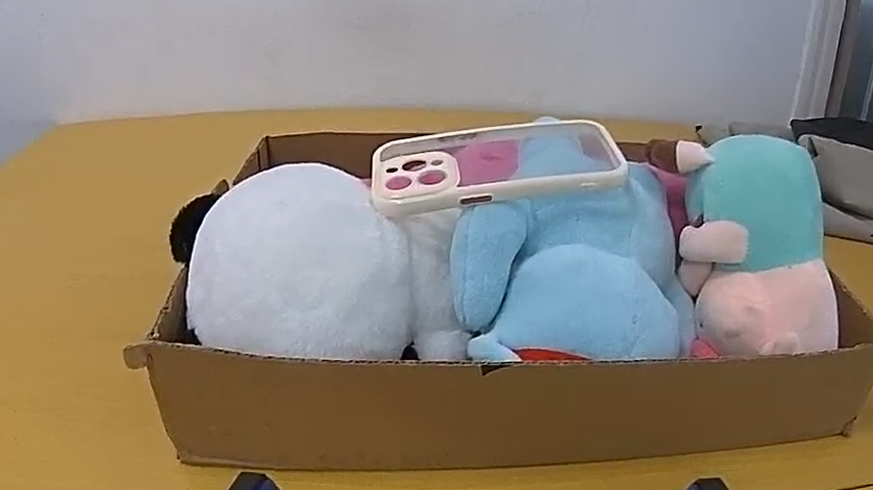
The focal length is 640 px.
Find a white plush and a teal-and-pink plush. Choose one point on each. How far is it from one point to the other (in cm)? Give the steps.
White plush: at (298, 276), depth ≈ 30.6 cm
Teal-and-pink plush: at (767, 255), depth ≈ 34.9 cm
Difference in the image plane ≈ 25.8 cm
Depth difference = 34.9 - 30.6 = 4.3 cm
Total distance = √(difference in the image plane² + depth difference²) = √(25.8² + 4.3²) = 26.2 cm
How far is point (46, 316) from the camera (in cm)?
43.7
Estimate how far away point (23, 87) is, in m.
0.84
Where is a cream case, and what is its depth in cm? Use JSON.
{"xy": [501, 166], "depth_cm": 35.8}
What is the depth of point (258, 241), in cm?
31.0
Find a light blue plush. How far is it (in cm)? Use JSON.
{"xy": [569, 276], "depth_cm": 33.3}
